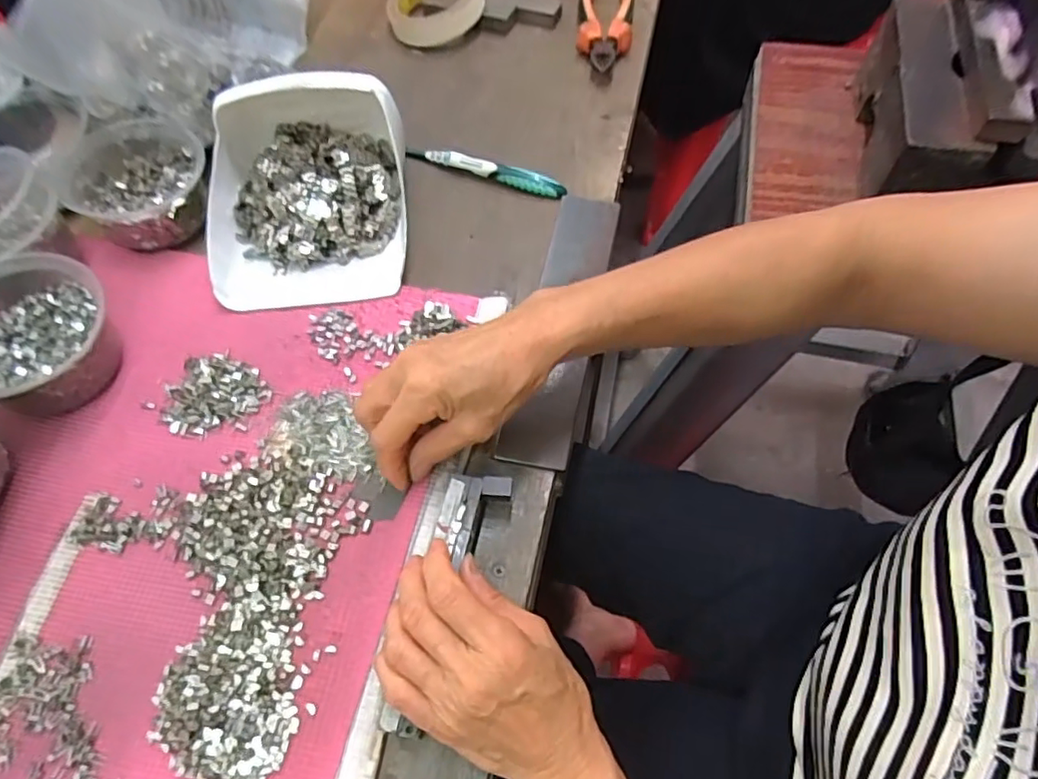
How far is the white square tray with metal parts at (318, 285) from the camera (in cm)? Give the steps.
Edge pixels: (303, 71), (303, 308)
True size ≈ 18.5 cm
Size in pixels = 308 - 71 = 237 px
Focal length ≈ 610 px
Depth = focal length × true size / size in pixels = 610 × 18.5 / 237 = 47.6 cm
